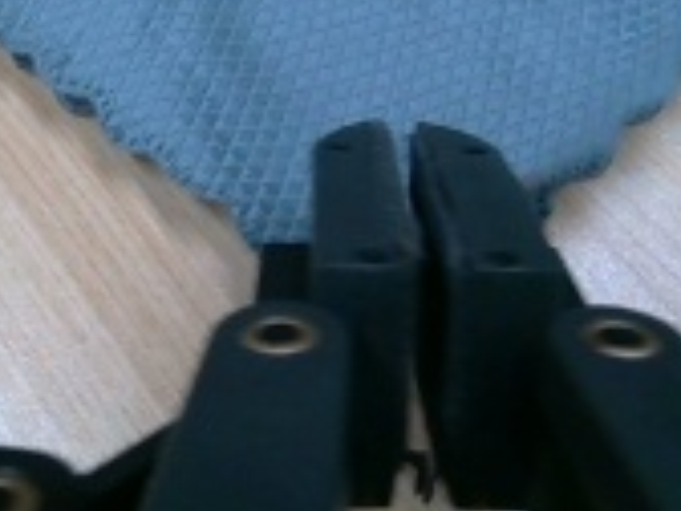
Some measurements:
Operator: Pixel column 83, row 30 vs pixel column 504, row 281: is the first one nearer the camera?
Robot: Nope
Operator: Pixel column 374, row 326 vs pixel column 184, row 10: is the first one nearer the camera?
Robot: Yep
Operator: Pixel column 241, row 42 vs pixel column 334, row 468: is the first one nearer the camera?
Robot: Nope
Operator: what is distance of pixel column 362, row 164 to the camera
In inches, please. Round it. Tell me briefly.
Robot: Pixel column 362, row 164 sits 4 inches from the camera.
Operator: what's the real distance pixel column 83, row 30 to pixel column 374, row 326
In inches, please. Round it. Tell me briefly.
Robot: The straight-line distance between pixel column 83, row 30 and pixel column 374, row 326 is 3 inches.
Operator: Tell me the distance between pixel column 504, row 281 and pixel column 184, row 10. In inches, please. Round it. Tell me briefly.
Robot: The distance of pixel column 504, row 281 from pixel column 184, row 10 is about 3 inches.
